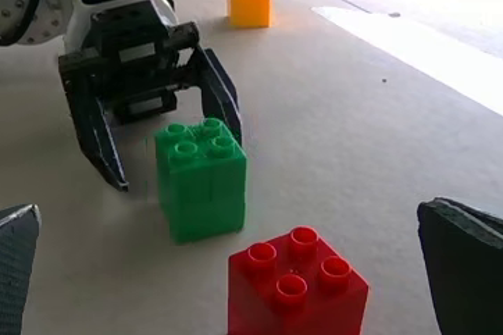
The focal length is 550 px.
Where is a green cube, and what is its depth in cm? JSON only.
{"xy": [202, 161], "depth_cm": 21.5}
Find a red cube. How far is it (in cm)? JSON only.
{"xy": [298, 296], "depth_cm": 15.1}
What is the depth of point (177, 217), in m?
0.225
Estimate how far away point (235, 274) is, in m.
0.171
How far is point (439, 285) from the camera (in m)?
0.091
